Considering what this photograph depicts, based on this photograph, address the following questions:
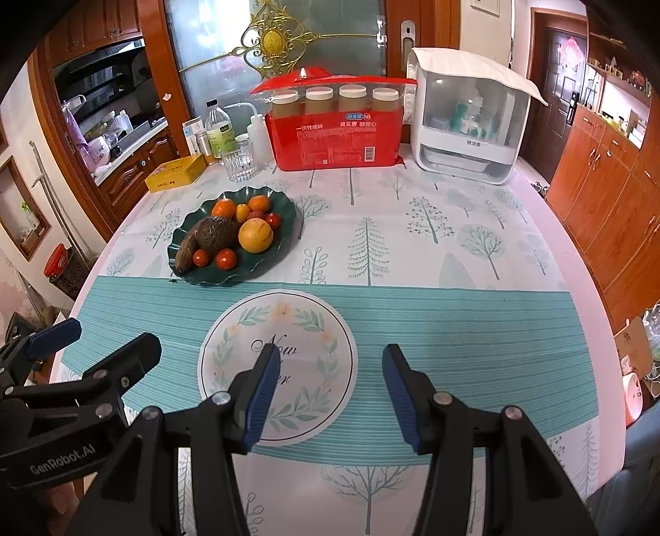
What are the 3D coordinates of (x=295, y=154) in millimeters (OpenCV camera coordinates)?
(-80, -287, 506)

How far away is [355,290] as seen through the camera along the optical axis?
1.125 feet

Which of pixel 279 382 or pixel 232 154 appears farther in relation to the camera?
pixel 232 154

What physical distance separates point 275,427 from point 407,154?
659 millimetres

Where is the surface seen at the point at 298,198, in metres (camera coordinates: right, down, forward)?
(-0.064, -0.168, 0.478)

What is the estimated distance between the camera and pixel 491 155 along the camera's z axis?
16.48 inches

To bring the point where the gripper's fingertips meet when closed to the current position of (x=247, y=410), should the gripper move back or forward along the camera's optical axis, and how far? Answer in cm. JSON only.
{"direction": "back", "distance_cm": 5.8}

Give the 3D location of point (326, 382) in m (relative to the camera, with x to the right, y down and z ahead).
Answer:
(-0.006, 0.112, 0.272)

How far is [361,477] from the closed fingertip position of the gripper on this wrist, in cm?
18.5

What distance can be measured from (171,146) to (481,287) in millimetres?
2115

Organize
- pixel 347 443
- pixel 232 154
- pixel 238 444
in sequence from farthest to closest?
1. pixel 232 154
2. pixel 347 443
3. pixel 238 444

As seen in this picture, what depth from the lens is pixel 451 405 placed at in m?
0.070

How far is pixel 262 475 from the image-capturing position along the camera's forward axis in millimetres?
209

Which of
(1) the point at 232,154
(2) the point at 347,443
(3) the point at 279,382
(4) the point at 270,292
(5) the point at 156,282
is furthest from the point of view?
(1) the point at 232,154

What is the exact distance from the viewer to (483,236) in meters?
0.391

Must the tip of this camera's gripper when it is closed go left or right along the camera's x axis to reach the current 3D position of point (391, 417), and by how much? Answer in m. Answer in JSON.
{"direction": "right", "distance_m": 0.065}

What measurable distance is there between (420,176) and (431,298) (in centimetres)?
32.5

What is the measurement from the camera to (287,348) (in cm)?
30.0

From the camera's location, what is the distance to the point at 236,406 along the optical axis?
0.238ft

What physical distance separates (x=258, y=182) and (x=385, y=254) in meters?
0.351

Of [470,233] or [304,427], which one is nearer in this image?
[304,427]

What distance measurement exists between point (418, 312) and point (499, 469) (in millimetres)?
280

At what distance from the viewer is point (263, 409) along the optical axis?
3.25 inches

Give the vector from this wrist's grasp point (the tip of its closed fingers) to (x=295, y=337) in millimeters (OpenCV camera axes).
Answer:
(-46, 30, 179)

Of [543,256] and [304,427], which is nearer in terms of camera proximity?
[304,427]

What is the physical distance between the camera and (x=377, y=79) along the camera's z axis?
371 millimetres

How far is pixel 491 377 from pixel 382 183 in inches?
16.48
